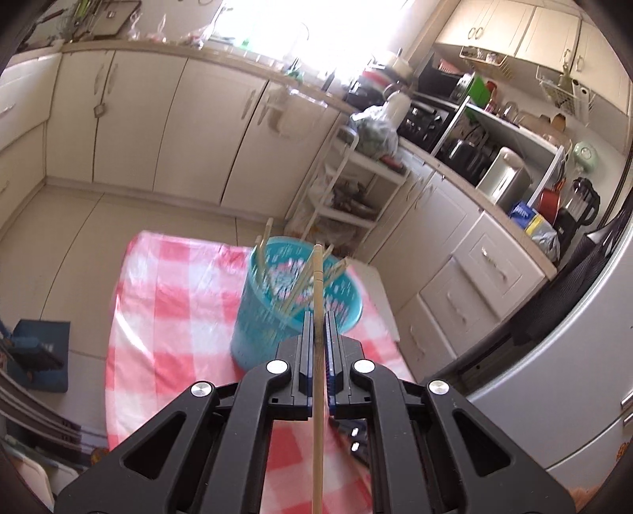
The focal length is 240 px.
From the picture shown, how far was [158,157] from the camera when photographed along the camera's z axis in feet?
2.900

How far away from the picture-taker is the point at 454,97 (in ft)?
3.401

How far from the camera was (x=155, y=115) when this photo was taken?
743 millimetres

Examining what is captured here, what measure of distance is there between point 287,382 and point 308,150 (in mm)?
1158

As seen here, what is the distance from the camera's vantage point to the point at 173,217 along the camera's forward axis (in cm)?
104.0

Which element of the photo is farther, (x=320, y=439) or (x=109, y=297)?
(x=109, y=297)

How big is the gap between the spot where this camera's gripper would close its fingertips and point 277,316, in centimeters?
8.5

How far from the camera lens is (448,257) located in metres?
0.857

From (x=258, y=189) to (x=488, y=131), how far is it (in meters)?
1.425

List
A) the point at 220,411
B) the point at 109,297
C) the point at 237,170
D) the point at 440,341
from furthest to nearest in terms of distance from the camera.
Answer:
the point at 237,170, the point at 440,341, the point at 109,297, the point at 220,411

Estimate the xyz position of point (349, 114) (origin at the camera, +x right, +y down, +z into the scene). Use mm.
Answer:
(164, -677, 1010)

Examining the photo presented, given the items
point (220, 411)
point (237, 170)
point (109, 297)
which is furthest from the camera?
point (237, 170)

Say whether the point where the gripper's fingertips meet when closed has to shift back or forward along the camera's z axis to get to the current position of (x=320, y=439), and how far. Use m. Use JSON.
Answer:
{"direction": "back", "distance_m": 0.032}

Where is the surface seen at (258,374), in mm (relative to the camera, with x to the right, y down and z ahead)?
(-19, 39, 73)

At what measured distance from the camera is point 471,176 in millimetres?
1018

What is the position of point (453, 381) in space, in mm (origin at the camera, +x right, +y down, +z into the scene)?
(813, 730, 1120)

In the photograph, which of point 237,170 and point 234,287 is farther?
point 237,170

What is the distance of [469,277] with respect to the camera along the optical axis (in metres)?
0.753

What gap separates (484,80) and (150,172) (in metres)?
1.935

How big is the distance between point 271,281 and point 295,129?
81.0 centimetres

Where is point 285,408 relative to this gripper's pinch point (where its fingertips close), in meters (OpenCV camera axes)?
(-0.009, 0.012, -0.066)

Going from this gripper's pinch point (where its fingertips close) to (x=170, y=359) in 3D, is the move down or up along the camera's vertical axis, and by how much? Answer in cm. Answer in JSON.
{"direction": "down", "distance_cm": 9.7}

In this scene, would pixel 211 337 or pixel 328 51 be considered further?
pixel 328 51

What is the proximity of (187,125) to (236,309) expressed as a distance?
0.905m

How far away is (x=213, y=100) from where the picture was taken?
79.8cm

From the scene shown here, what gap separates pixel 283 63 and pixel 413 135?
0.938m

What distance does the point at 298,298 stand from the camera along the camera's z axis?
29.5cm
